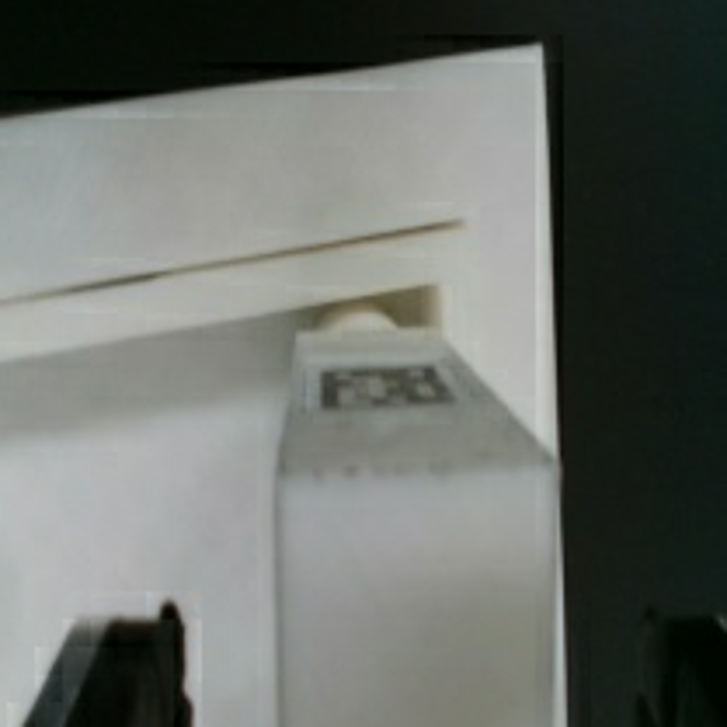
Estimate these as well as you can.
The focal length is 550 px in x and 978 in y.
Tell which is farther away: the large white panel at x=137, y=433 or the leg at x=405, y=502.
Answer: The large white panel is further away.
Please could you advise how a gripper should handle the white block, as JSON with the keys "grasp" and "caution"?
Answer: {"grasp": "close the fingers on its two opposite flat sides", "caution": "avoid knocking the white panel next to it"}
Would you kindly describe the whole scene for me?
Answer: A white, blocky piece stands over the corner of a larger white panel that has a narrow slit and a recessed area. The surroundings are very dark, and dark gripper fingers are partly visible at the lower left and right. The picture is rather blurry.
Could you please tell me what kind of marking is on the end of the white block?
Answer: A dark, square-patterned tag
